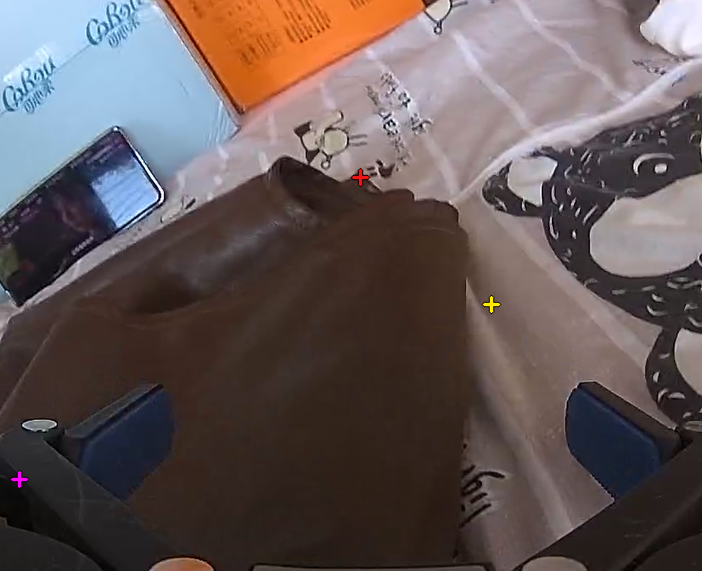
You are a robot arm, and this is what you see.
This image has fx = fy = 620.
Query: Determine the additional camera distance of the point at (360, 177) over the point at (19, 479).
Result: about 0.219 meters
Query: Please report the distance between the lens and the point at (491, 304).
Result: about 0.187 meters
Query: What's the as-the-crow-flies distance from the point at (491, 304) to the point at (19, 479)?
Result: about 0.144 meters
